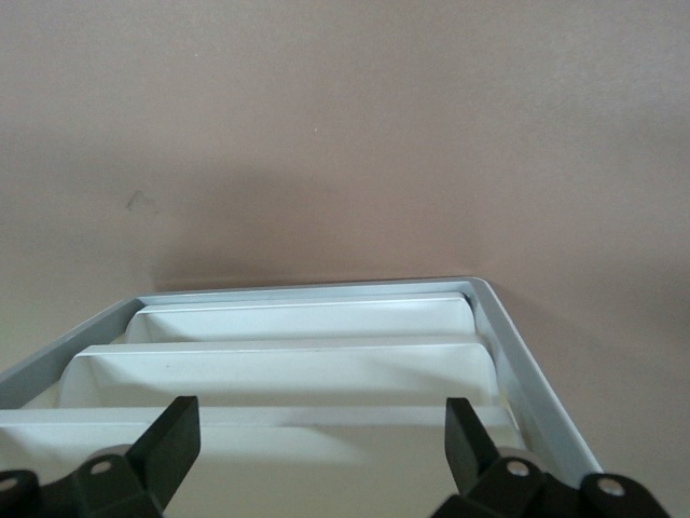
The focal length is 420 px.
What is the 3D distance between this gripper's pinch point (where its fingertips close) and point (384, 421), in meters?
0.028

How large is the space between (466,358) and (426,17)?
21.0 centimetres

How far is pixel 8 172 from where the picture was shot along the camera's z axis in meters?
0.335

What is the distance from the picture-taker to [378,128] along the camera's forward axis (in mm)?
285

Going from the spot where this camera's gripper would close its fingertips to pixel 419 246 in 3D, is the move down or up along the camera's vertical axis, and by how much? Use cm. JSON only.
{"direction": "up", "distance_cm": 7.5}

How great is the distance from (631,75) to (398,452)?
0.260 m

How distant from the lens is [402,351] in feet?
0.776

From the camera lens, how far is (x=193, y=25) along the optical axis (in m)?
0.280

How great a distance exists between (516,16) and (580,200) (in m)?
0.124

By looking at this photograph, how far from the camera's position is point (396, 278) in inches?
12.47

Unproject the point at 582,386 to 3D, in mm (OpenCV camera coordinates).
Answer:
(182, 96, 322)

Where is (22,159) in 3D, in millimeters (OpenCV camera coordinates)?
(-260, -83, 330)

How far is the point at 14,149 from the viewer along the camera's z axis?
1.077 ft

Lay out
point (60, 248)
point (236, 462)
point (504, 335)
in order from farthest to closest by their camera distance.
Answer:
point (60, 248) → point (504, 335) → point (236, 462)

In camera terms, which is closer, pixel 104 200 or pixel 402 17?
pixel 402 17

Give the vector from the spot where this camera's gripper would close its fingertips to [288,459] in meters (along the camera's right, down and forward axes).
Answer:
(-0.017, 0.026, 0.024)

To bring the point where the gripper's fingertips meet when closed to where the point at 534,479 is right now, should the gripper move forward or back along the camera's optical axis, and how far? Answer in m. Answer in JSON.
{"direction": "back", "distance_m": 0.063}

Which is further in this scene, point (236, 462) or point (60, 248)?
point (60, 248)

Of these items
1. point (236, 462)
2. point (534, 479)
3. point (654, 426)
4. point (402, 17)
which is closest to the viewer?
point (534, 479)

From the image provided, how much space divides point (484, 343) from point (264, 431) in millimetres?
128

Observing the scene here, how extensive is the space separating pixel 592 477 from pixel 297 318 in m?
0.231

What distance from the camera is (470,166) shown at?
284mm

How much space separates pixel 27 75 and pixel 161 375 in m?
0.246

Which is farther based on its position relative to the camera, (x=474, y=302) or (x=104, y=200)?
(x=104, y=200)

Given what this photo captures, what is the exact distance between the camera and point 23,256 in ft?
1.175

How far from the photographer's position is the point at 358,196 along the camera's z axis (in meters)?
0.301

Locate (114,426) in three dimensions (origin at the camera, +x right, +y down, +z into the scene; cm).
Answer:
(-10.7, 7.4, 18.9)
